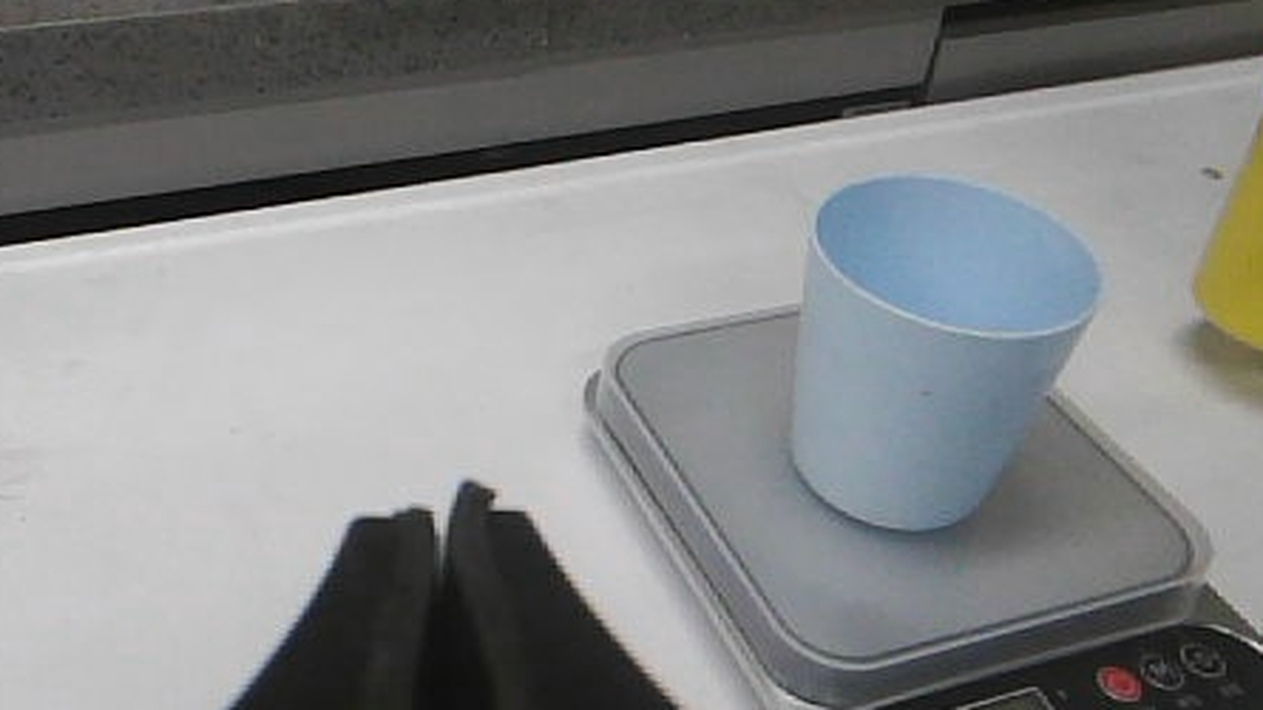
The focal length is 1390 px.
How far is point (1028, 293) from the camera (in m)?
0.40
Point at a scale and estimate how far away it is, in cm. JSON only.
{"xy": [1023, 702], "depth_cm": 38.0}
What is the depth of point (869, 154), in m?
0.65
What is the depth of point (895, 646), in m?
0.38
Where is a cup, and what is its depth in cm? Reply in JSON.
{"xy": [903, 362], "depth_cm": 36.2}
